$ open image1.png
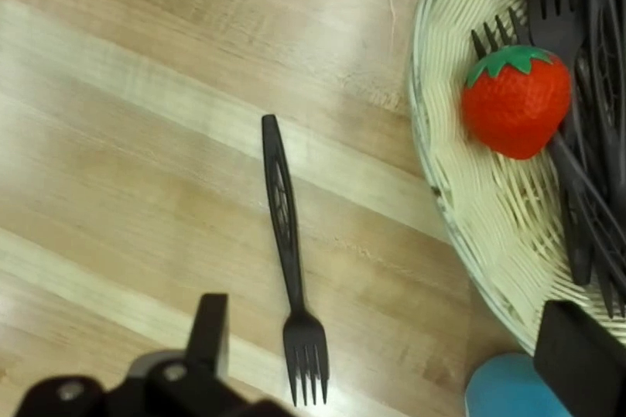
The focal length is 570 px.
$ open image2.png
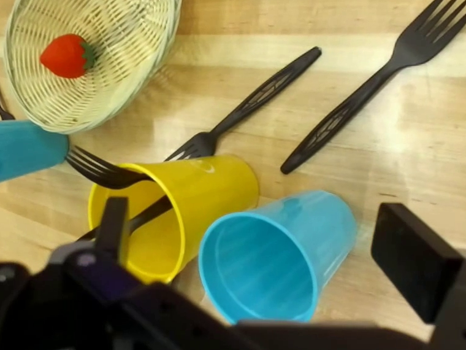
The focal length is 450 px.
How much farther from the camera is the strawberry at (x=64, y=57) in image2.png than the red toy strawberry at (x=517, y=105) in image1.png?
8.0 inches

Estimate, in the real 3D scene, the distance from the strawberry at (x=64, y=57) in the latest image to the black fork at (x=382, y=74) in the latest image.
approx. 11.4 inches

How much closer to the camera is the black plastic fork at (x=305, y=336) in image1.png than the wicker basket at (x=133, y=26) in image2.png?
3.8 inches

